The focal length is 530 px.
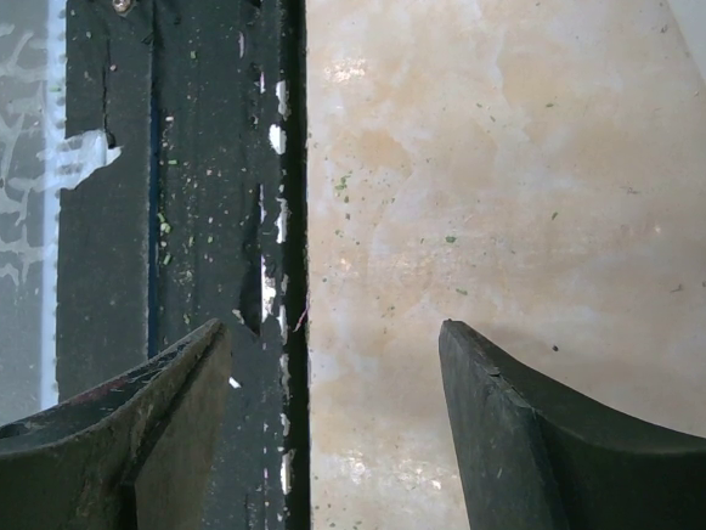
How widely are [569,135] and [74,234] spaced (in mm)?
203

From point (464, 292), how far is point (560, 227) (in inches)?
1.40

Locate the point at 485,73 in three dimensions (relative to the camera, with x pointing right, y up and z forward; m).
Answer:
(0.043, 0.063, 0.171)

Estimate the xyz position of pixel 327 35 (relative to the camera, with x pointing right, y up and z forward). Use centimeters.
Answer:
(-1.0, 8.5, 19.4)

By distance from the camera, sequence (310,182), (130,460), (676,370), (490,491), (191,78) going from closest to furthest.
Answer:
(130,460) < (490,491) < (676,370) < (310,182) < (191,78)

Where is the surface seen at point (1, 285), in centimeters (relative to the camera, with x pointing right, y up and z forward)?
(-16.7, -0.9, 24.7)

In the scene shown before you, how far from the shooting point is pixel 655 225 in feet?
0.49

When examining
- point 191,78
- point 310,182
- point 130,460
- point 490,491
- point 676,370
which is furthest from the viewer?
point 191,78

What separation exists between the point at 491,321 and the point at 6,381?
8.76 inches

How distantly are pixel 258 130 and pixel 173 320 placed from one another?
3.27 inches

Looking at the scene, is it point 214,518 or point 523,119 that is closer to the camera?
point 523,119

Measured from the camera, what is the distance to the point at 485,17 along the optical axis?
17.2 centimetres

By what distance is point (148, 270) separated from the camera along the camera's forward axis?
0.702 ft

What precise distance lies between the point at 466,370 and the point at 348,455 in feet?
0.27

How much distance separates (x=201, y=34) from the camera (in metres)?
0.21

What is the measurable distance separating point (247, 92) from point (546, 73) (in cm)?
11.0

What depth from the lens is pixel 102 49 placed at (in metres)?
0.23

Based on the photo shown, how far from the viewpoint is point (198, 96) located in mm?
213

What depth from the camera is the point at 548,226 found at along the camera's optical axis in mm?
161

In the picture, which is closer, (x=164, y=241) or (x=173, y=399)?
(x=173, y=399)

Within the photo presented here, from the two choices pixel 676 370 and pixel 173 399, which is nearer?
pixel 173 399

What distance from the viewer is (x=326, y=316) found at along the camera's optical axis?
19.0 cm

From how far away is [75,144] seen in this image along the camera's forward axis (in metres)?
0.23
